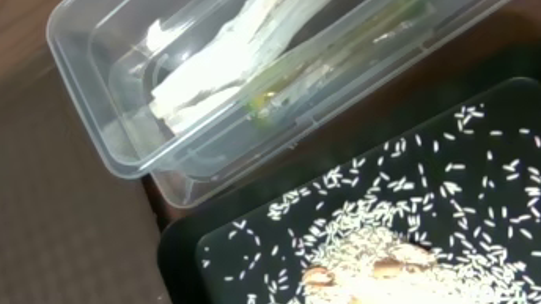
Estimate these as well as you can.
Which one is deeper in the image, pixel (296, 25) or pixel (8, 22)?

Pixel (8, 22).

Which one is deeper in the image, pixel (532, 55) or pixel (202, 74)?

Pixel (202, 74).

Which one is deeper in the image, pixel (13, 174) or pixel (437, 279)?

Pixel (13, 174).

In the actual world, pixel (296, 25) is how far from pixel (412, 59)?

Approx. 8.0 cm.

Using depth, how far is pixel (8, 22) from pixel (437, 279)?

Approx. 42.9 cm.

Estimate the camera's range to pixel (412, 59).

Approx. 34.0 cm.

